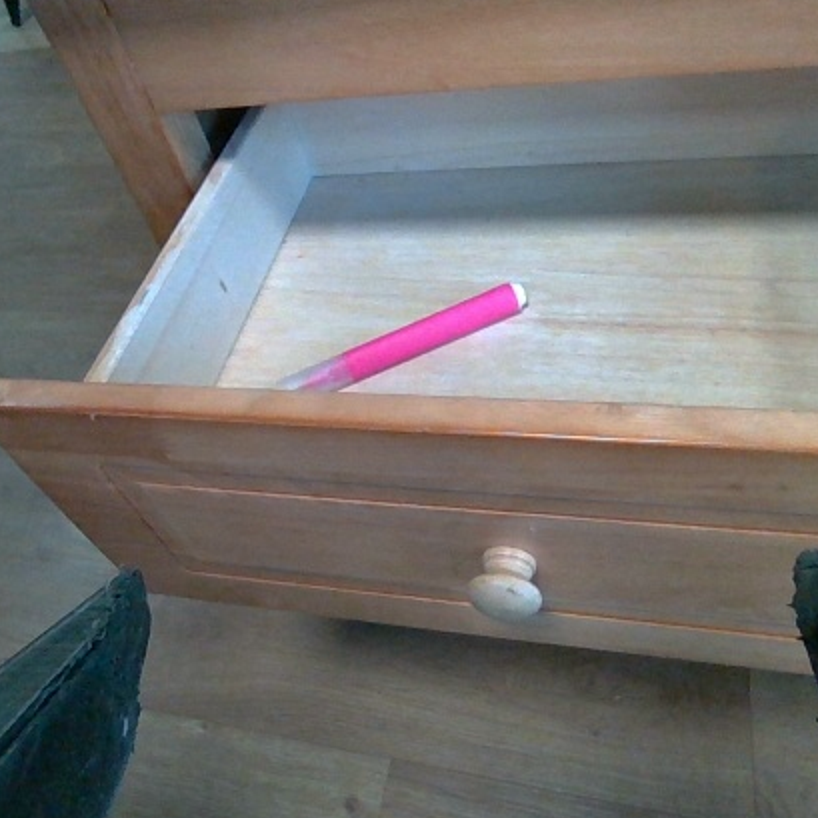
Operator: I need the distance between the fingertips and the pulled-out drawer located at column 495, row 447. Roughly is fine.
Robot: 0.13 m
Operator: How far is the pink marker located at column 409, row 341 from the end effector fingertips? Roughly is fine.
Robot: 0.30 m
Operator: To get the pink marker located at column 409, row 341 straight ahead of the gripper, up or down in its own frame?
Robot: down
